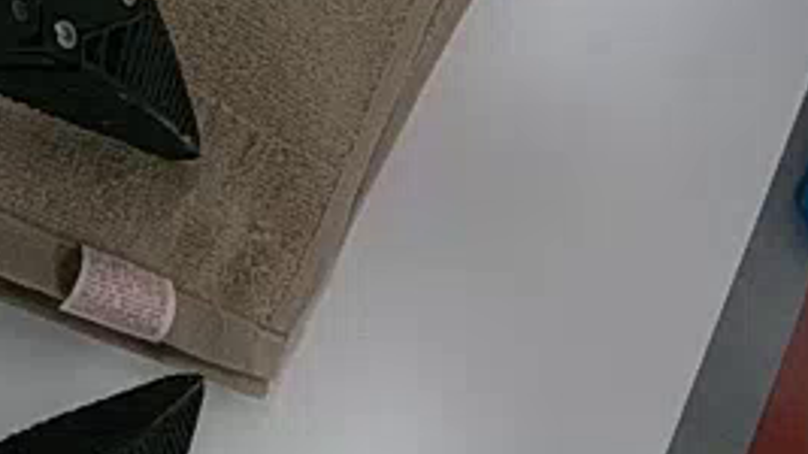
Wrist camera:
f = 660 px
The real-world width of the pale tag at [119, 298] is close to 19 millimeters.
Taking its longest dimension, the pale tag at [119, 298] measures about 26 millimeters.
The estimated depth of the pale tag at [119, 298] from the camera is 174 millimeters.
